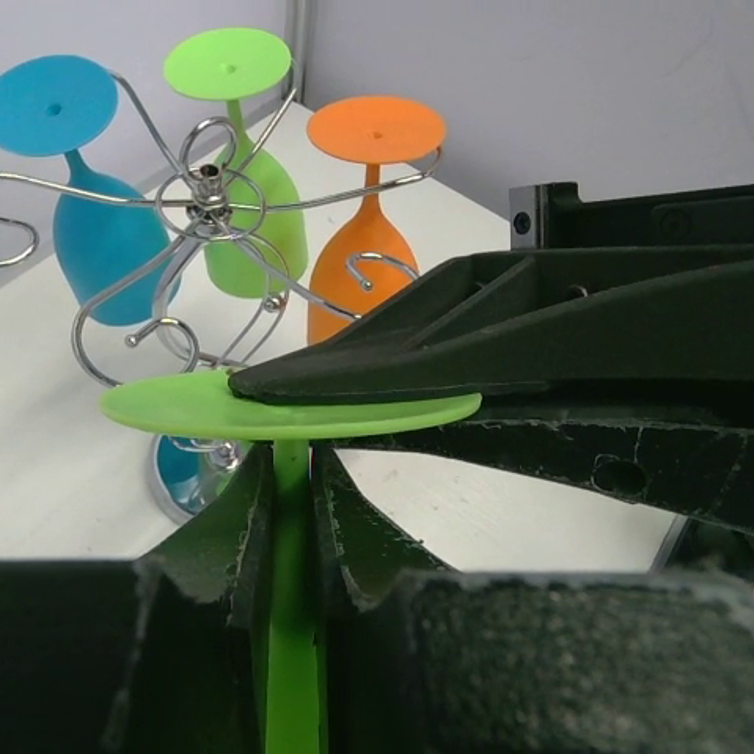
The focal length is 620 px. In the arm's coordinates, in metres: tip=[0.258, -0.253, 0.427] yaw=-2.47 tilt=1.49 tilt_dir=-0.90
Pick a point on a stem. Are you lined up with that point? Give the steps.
Stem: at (292, 660)
Going straight down, the gripper lands at: (299, 457)
Error right in the picture ≈ -0.001 m
Error up in the picture ≈ -0.048 m
Picture right, in the arm's axes = (cos(yaw), sin(yaw)) = (cos(-2.47), sin(-2.47)) = (-0.783, -0.622)
Picture up, in the arm's axes = (-sin(yaw), cos(yaw)) = (0.622, -0.783)
Move = error right × picture right + error up × picture up = -0.001 × (-0.783, -0.622) + (-0.048) × (0.622, -0.783) = (-0.029, 0.038) m
Target = tip + move = (0.258, -0.253) + (-0.029, 0.038) = (0.229, -0.215) m
Length of the move = √((-0.029)² + 0.038²) = 0.048 m
Lined up (within 0.02 m)? 0.048 ≥ 0.02, so no
